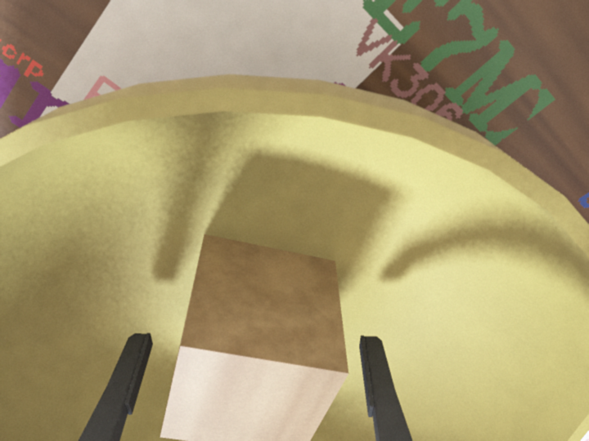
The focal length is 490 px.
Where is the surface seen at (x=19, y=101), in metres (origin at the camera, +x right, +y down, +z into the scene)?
(-0.058, -0.025, 0.103)

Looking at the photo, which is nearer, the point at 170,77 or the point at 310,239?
the point at 170,77

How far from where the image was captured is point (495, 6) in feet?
0.306

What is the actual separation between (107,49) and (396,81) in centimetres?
5.9

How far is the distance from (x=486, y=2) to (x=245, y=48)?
4.7cm

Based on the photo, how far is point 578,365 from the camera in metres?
0.104

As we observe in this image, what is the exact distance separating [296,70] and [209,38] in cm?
1.8

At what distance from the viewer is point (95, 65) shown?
3.90 inches

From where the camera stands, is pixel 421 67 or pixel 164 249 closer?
pixel 421 67

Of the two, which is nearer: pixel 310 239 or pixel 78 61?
pixel 78 61

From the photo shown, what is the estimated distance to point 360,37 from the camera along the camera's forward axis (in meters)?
0.096

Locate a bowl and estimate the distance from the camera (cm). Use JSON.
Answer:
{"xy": [304, 188], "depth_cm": 11.2}

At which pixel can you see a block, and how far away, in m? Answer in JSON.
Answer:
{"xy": [257, 346], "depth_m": 0.098}

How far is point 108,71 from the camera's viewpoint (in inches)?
3.93

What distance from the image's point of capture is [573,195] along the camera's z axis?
0.120 metres

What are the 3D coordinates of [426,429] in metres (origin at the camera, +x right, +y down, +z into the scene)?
(0.039, 0.061, 0.144)

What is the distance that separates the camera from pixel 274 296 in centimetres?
11.1

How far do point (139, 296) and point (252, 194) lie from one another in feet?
0.153

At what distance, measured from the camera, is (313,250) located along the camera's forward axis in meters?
0.124
